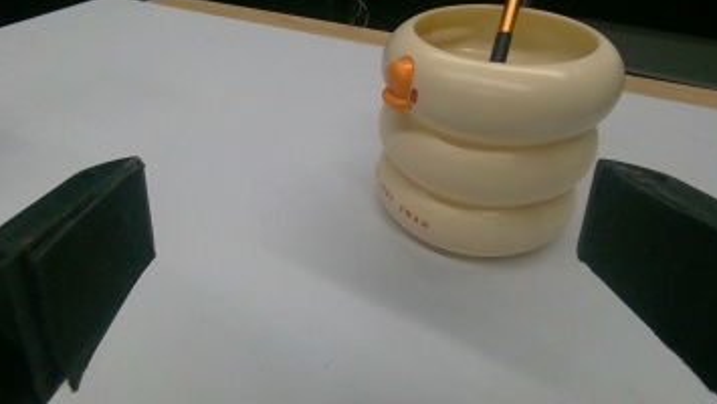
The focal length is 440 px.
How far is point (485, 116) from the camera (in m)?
0.17
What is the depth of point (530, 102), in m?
0.17
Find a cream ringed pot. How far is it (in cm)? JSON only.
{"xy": [487, 124], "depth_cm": 17.0}
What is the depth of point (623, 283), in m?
0.08
